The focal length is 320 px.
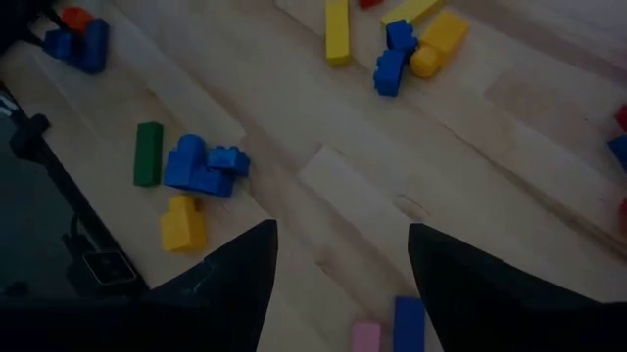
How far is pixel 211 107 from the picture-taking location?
37.7 cm

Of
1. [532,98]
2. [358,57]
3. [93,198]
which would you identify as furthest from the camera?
[93,198]

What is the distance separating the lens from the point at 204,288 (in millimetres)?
61

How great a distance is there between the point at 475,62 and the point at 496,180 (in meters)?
0.123

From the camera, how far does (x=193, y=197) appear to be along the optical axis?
0.355 meters

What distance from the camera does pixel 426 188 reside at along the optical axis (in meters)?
0.302

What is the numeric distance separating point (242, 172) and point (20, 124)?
1.183ft

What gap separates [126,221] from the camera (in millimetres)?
368

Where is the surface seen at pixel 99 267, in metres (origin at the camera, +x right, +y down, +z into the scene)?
(-0.214, 0.089, 0.311)

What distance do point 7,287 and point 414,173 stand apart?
492mm

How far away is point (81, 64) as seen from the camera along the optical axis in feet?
1.380

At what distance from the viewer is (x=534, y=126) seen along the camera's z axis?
29.3 centimetres

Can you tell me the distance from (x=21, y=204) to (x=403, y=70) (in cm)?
50.0

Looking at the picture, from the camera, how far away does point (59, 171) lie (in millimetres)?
408

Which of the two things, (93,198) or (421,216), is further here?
(93,198)

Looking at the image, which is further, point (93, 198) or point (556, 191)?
point (93, 198)

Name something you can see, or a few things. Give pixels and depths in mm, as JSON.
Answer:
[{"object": "blue block", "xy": [409, 326], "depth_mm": 267}, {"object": "pink block", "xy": [367, 335], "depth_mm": 272}]

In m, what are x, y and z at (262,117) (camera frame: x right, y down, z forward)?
(-0.062, -0.067, 0.359)
